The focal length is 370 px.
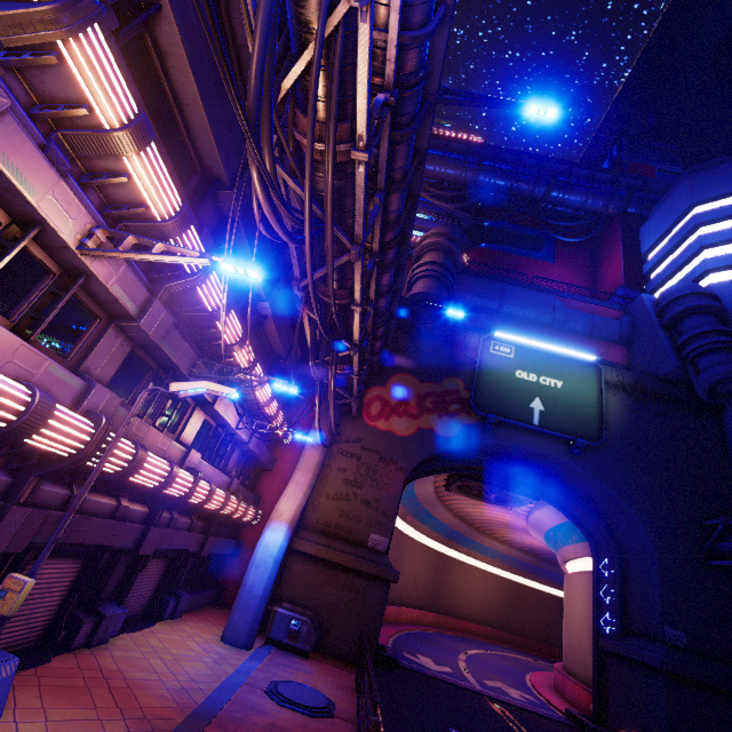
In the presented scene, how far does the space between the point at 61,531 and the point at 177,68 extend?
9456 mm

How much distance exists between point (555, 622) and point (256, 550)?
57.1 m

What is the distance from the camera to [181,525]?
13445 millimetres

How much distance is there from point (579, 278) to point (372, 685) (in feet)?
143

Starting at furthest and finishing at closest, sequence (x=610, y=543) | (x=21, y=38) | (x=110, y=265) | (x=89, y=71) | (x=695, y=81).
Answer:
(x=695, y=81)
(x=610, y=543)
(x=110, y=265)
(x=89, y=71)
(x=21, y=38)

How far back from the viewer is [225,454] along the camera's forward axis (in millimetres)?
15320

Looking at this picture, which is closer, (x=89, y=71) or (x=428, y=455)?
(x=89, y=71)

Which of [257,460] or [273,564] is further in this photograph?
[257,460]

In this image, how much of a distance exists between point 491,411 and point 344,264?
14362mm

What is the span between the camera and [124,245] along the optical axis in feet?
21.3

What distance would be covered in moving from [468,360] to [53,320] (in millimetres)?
20705

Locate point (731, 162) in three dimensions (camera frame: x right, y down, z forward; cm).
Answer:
(2997, -1665, 3002)

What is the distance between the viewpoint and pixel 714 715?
15.4 metres

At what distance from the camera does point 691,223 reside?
1168 inches

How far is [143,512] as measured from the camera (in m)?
10.9

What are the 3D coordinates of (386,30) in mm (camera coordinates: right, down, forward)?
(413, -6929, 7555)

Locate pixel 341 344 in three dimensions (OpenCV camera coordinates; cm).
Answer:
(-98, -84, 1453)

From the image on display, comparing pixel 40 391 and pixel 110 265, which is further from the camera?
pixel 110 265

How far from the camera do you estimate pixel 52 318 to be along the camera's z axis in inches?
254

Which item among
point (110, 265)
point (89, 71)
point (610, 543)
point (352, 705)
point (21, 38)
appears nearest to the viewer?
point (21, 38)

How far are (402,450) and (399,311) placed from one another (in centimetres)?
923

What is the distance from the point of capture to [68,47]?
5.08 meters

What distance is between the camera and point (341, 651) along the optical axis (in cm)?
1598
